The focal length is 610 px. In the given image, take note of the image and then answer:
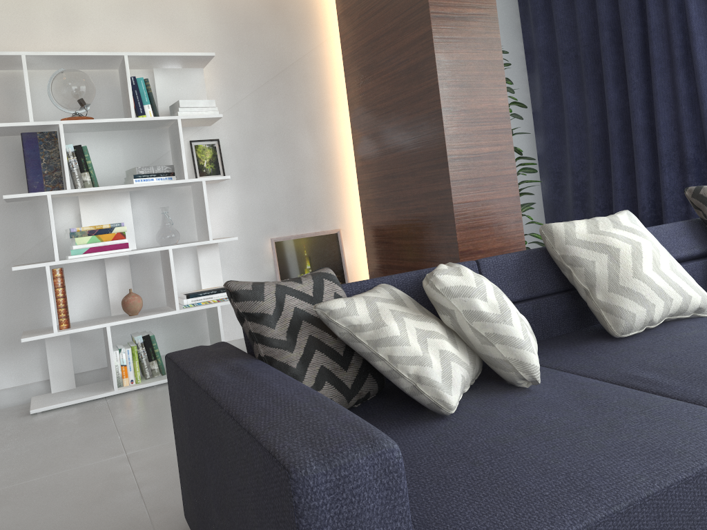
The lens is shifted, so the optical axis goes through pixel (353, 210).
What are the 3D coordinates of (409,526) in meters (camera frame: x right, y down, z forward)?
(0.08, 0.46, 0.88)

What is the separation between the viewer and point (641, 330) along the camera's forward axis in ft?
6.36

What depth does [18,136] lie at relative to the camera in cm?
333

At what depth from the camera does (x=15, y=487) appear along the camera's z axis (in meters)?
2.15

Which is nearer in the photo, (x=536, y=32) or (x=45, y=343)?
(x=45, y=343)

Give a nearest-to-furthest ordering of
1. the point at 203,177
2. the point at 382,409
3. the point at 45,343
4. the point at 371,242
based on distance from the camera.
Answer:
1. the point at 382,409
2. the point at 45,343
3. the point at 203,177
4. the point at 371,242

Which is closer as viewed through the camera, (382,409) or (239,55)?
(382,409)

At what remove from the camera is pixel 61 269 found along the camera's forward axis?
318cm

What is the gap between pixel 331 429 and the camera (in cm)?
93

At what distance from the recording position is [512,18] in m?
4.80

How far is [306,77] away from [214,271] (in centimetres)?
143

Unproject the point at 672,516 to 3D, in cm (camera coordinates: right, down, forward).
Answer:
(55, 53, 105)

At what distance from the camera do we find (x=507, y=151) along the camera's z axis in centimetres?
336

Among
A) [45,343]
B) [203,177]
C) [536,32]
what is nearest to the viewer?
[45,343]

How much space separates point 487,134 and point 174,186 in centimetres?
184

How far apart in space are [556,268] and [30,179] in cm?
260

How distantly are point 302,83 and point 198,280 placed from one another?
1.46 m

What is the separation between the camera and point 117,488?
79.9 inches

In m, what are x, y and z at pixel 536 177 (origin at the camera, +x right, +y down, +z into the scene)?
(1.45, -0.26, 4.83)

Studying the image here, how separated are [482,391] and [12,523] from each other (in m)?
1.49

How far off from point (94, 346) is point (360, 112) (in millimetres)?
2128

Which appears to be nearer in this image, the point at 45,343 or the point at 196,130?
the point at 45,343

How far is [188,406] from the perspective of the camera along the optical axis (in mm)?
1442
